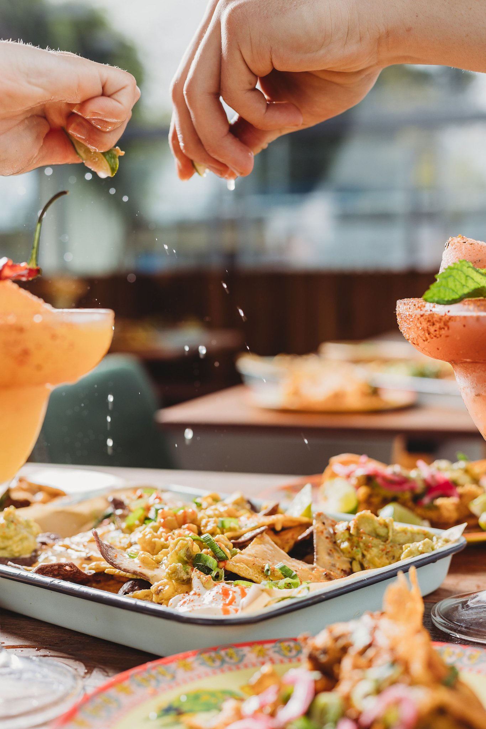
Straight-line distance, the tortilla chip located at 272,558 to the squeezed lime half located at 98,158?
around 30.0 cm
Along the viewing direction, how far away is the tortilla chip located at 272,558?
around 73.9 cm
